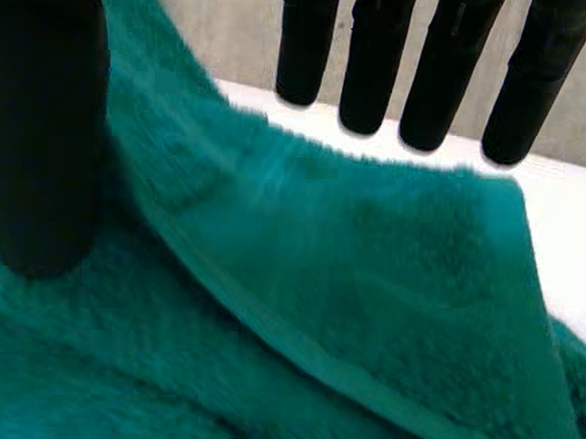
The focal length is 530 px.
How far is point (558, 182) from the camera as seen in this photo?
443 millimetres

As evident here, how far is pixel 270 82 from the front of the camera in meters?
0.77

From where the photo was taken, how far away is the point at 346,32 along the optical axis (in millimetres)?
671

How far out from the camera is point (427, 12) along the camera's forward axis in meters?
0.60

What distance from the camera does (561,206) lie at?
36.8cm

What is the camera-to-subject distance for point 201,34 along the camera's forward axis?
2.753 feet

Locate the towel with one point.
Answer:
(346, 286)

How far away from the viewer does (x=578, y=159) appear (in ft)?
1.74
